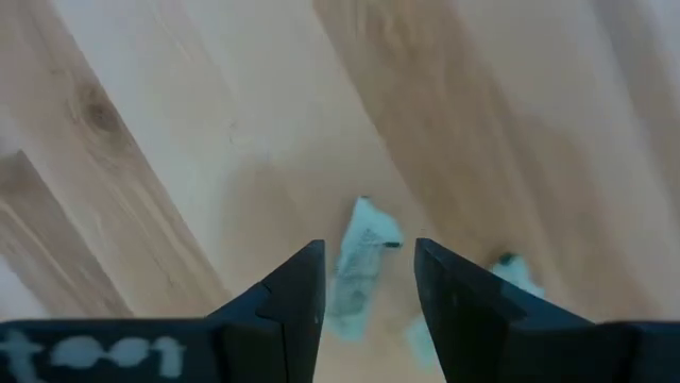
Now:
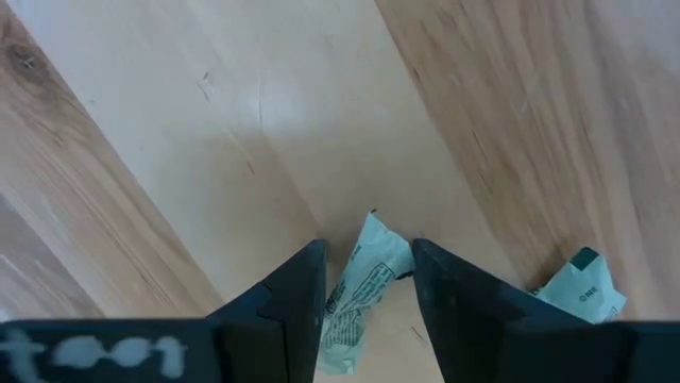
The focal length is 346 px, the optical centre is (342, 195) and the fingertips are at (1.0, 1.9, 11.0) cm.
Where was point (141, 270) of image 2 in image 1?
[171, 278]
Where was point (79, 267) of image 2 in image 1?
[116, 273]
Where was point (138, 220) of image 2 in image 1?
[170, 234]
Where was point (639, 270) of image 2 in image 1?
[550, 269]
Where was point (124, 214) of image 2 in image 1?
[160, 229]
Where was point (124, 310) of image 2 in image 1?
[149, 308]
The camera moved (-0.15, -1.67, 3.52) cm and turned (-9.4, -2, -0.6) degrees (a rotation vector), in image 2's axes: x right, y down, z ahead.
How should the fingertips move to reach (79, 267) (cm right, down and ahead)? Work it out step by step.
Same point in image 1: (116, 273)
Lens distortion: small
Without the rotation = (116, 273) rotated by (9.4, 2, 0.6) degrees = (137, 212)
Parallax in x = 137 − 79 = 58 px
Pixels from centre = 137 − 342 = -205 px
Depth = (focal length × move right − pixels from centre × move ahead) / parallax = (346 × (-0.15) − (-205) × 3.52) / 58 = (-51.9 − (-721.6)) / 58 = 669.7 / 58 = 11.5 cm
Right of the camera ≈ -8.9 cm
Down from the camera ≈ 2.4 cm
From the fingertips = (right, down, depth) − fingertips = (-8.9, 2.4, 11.5) − (1.0, 1.9, 11.0) = (-9.9, 0.5, 0.5) cm
Between the fingers? no
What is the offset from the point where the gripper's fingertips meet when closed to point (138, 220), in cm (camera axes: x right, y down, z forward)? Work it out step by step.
Same point in image 1: (170, 234)
Lens distortion: small
Without the rotation = (170, 234) rotated by (9.4, 2, 0.6) degrees = (185, 175)
Parallax in x = 185 − 138 = 47 px
Pixels from centre = 185 − 342 = -157 px
Depth = (focal length × move right − pixels from centre × move ahead) / parallax = (346 × (-0.15) − (-157) × 3.52) / 47 = (-51.9 − (-552.64)) / 47 = 500.74 / 47 = 10.7 cm
Right of the camera = (x − centre x) × depth / focal length = (138 − 342) × 10.7 / 346 = -6.3 cm
Down from the camera = (y − centre y) × depth / focal length = (220 − 195) × 10.7 / 346 = 0.8 cm
From the fingertips = (right, down, depth) − fingertips = (-6.3, 0.8, 10.7) − (1.0, 1.9, 11.0) = (-7.3, -1.1, -0.3) cm
Between the fingers? no
